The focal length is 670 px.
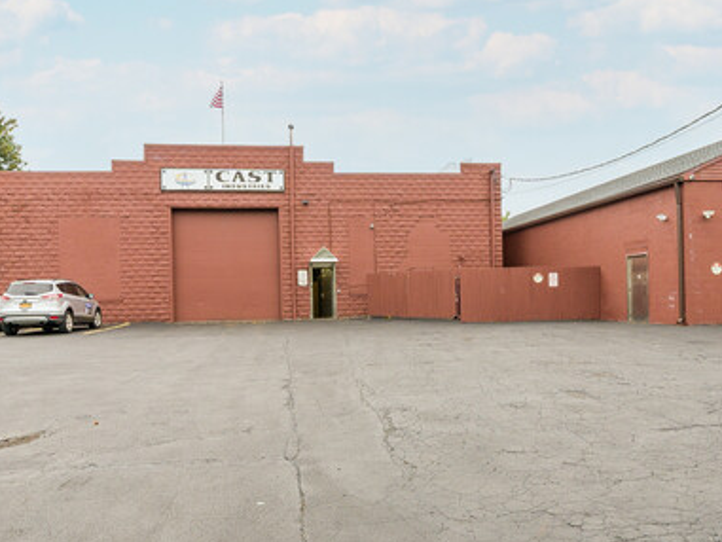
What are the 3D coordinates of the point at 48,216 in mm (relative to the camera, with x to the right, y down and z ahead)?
(-11558, -1950, 24957)

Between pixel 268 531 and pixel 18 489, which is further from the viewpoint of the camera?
pixel 18 489

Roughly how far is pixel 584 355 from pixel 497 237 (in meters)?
15.3

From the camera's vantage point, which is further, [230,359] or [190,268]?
[190,268]

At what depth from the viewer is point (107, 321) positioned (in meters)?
25.2

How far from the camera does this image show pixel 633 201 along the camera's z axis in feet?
75.2

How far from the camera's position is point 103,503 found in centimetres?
465

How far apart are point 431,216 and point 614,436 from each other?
21230 millimetres

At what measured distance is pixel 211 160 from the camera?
25736 mm

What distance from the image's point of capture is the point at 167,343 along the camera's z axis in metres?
16.2

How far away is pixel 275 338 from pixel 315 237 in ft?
29.9

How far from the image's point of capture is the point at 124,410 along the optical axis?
7829mm

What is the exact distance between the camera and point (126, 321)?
25.5m

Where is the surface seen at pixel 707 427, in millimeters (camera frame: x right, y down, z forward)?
(3436, 1561, 6659)

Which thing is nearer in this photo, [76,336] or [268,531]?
[268,531]

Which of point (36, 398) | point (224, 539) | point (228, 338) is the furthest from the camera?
point (228, 338)

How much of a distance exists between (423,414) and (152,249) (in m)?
20.0

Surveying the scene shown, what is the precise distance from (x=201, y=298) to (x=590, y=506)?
2286cm

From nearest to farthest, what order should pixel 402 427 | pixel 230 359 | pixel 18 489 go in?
pixel 18 489 < pixel 402 427 < pixel 230 359

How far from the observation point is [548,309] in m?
24.4

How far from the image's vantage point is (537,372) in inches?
416

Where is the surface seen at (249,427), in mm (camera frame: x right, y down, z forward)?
(-1156, 1626, 6918)

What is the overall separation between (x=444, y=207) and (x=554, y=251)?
5.50 meters
